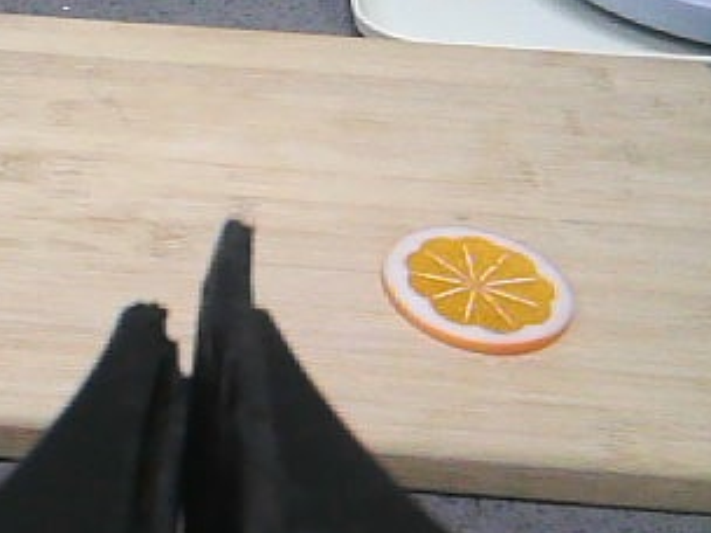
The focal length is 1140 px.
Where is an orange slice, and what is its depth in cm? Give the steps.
Location: (468, 286)
Edge pixels: (384, 263), (572, 319)
Size in pixels = √((572 − 384)² + (319 − 263)²) = 196 px
Real size ≈ 5.9 cm
Distance = focal length × real size ÷ size in pixels = 1140 × 5.9 ÷ 196 = 34.3 cm
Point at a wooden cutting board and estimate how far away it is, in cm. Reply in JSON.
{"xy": [68, 167], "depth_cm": 41.1}
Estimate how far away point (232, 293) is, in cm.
12.0
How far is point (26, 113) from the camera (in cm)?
43.9
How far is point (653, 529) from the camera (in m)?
0.308
